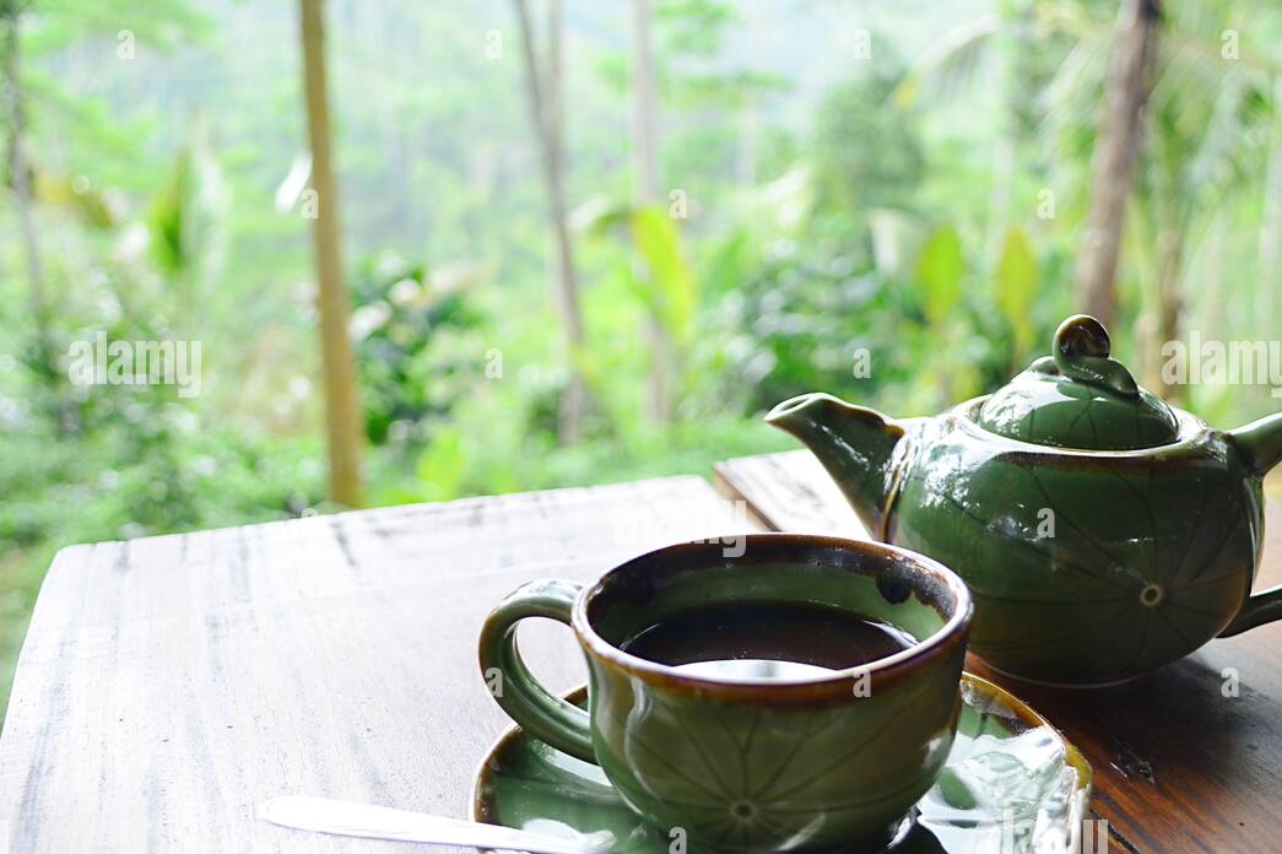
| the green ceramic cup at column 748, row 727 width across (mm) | 74 |
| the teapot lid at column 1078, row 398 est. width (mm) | 54 |
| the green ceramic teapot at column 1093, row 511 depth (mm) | 489 |
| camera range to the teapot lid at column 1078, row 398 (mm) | 510 |
